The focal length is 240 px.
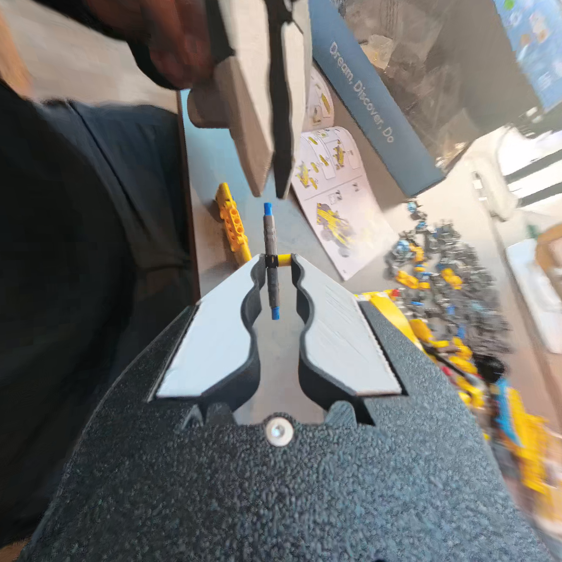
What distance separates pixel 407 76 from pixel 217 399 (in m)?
0.440

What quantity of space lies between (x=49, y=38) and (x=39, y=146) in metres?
1.188

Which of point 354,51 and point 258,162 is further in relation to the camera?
point 354,51

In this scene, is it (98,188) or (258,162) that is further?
(98,188)

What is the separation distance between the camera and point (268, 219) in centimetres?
14.3

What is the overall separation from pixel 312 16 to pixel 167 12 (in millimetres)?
282

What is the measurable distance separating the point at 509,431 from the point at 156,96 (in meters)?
1.387

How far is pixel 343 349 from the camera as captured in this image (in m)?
0.076

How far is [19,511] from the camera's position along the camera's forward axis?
193 millimetres

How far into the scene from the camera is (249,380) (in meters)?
0.071

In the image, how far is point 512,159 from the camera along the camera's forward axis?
1647 mm

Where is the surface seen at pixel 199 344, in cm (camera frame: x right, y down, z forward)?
(-2.7, 2.1, 7.7)

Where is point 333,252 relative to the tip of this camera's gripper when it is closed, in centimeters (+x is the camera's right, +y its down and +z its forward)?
(6.1, -1.8, 11.7)

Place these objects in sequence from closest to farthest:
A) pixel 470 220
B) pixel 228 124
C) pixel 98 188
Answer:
pixel 228 124 < pixel 98 188 < pixel 470 220

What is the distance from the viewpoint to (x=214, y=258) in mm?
207

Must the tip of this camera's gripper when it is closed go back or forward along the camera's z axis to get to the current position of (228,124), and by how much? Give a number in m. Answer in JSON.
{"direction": "back", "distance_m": 0.025}

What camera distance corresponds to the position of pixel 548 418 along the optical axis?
39.1 cm

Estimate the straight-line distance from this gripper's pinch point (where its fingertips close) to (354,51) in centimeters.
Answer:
33.0

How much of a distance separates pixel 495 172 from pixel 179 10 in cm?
72.6

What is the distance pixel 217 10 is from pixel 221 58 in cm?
1.5

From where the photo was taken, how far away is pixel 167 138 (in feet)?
1.023

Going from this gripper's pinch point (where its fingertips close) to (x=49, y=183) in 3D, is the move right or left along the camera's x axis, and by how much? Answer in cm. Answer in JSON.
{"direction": "left", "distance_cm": 15.7}

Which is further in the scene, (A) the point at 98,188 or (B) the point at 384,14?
(B) the point at 384,14

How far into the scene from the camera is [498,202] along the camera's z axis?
52.3 centimetres

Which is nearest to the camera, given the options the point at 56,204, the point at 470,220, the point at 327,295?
the point at 327,295

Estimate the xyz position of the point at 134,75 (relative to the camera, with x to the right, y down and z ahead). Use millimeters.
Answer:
(-578, -812, 930)

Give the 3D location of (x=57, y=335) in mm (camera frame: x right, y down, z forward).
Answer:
(-150, 37, 158)
